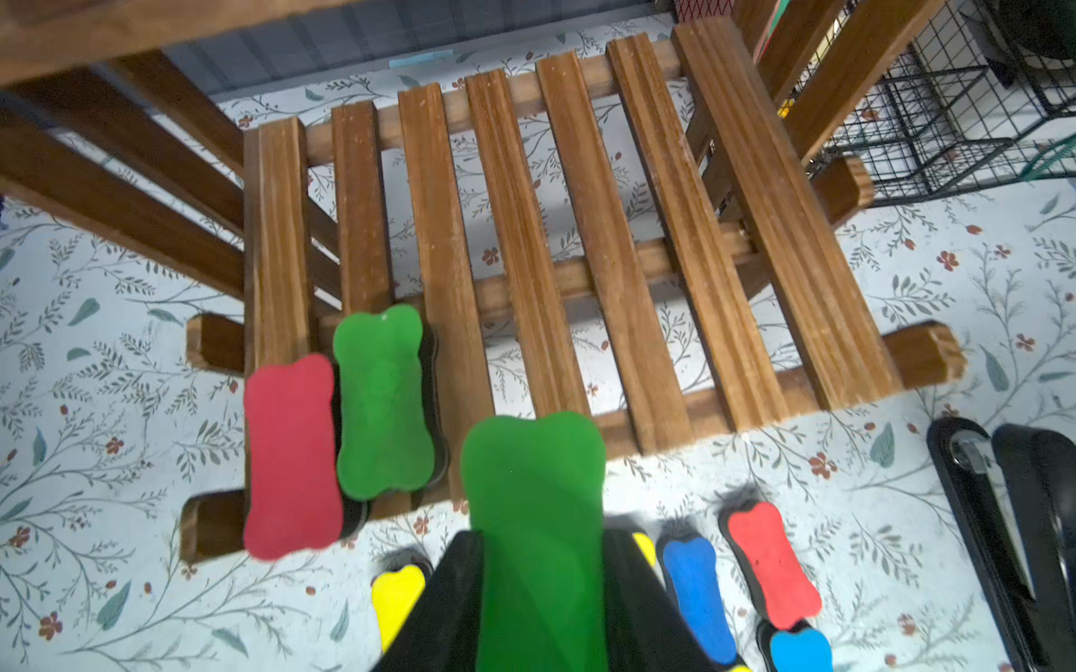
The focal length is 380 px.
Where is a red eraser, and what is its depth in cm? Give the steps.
Pixel: (297, 502)
Edge pixels: (250, 457), (335, 457)
Size in pixels = 335 - 250 = 85 px
Physical size: about 3.3 cm
Distance from the camera = focal length * physical size / size in pixels = 380 * 3.3 / 85 = 14.8 cm
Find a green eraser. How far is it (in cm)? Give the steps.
Pixel: (386, 458)
Edge pixels: (340, 406), (422, 398)
Size in pixels = sqrt((422 - 340)^2 + (406 - 398)^2) = 82 px
Physical size: about 3.2 cm
Distance from the camera = focal length * physical size / size in pixels = 380 * 3.2 / 82 = 14.8 cm
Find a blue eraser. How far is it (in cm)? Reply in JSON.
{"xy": [689, 558], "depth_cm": 25.6}
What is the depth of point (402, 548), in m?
0.290
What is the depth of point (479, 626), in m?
0.079
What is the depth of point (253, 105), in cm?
41.3
